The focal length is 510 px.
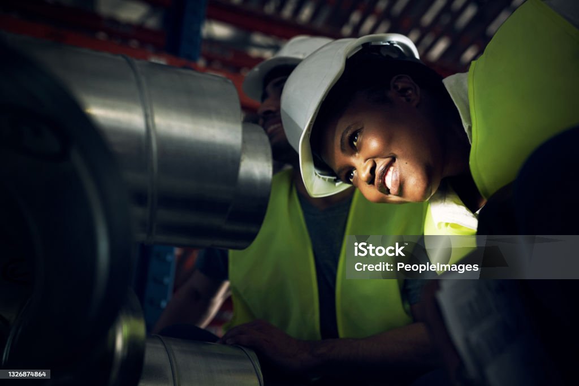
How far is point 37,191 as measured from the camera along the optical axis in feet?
1.08

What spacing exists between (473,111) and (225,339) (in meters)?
0.49

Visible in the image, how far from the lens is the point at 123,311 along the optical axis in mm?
462

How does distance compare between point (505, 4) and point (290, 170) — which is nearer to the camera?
point (290, 170)

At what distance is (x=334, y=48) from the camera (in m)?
0.85

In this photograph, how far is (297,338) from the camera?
2.93ft

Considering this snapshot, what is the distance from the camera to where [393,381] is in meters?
0.88

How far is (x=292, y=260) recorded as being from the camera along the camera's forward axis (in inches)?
41.7

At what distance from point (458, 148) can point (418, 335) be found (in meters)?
0.32

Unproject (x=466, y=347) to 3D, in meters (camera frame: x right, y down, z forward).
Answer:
(0.13, 0.11, 0.38)

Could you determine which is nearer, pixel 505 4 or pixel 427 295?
pixel 427 295

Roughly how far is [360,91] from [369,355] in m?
0.44

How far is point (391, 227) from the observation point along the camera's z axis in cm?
99

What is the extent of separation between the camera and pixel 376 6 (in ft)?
5.92

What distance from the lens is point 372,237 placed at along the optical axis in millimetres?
997

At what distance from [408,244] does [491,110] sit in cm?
42

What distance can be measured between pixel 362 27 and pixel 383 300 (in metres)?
1.20

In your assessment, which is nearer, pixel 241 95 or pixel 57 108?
pixel 57 108

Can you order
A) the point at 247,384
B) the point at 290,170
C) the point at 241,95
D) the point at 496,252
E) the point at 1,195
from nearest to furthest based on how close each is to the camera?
the point at 1,195
the point at 496,252
the point at 247,384
the point at 290,170
the point at 241,95

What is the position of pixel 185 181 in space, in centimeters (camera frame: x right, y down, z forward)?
(-10, -1, 50)

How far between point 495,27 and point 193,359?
177 centimetres

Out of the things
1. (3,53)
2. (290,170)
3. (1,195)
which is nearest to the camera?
(3,53)

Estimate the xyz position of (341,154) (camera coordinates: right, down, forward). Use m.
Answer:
(0.08, -0.06, 0.82)
